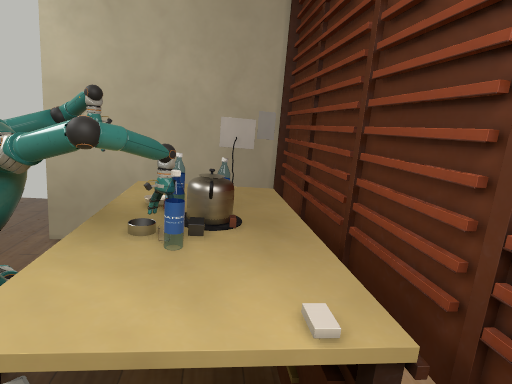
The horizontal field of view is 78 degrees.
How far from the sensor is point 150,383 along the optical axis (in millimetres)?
1412

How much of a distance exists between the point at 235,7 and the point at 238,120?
93.4 centimetres

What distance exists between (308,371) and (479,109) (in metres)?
0.90

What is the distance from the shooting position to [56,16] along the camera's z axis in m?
2.54

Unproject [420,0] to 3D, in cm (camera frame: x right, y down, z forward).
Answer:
(56.5, -65.8, 109.2)

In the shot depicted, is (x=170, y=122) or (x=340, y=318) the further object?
(x=170, y=122)

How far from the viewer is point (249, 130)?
291.6 cm

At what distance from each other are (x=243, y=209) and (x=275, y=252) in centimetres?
58.0

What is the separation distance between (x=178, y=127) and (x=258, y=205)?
140.9 cm

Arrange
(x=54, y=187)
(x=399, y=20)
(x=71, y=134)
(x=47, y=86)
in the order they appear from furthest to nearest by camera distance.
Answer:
(x=54, y=187) → (x=47, y=86) → (x=399, y=20) → (x=71, y=134)

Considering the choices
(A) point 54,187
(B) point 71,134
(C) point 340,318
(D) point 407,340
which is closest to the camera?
(D) point 407,340

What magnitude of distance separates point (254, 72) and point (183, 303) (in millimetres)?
2451

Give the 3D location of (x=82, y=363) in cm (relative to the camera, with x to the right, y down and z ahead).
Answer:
(-32.2, 31.8, 58.9)

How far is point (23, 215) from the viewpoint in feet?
11.36

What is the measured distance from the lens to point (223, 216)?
4.486 feet

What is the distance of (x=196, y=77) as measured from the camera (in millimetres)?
2766

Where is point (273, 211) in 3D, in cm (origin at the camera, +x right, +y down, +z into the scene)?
(9.4, 10.4, 170.0)

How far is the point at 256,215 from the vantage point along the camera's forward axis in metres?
1.59

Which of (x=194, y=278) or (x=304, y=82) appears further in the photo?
(x=304, y=82)

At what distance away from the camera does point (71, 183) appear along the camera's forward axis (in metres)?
2.81

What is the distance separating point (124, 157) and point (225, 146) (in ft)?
2.96

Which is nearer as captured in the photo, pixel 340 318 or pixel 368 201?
pixel 340 318

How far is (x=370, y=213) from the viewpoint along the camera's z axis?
4.285ft
